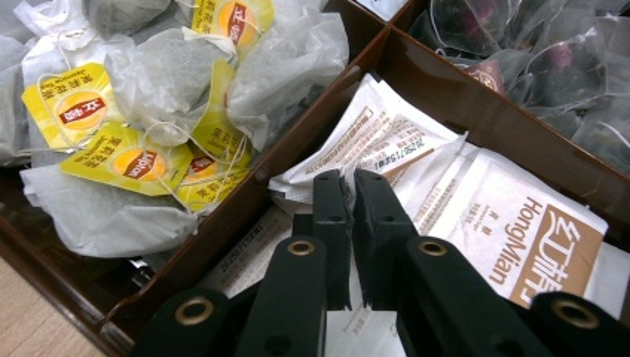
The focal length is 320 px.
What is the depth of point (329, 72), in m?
0.11
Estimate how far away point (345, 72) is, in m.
0.11
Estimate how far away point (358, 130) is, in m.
0.11
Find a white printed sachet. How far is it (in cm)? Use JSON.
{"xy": [526, 234], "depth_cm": 10.9}
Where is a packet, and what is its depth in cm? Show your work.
Location: (124, 161)
Opposite edges: (88, 147), (185, 174)
Size in pixels = sqrt((185 - 88)**2 + (174 - 147)**2) = 101 px
Actual size ~ 3.1 cm
Distance = focal length * actual size / size in pixels = 320 * 3.1 / 101 = 9.8 cm
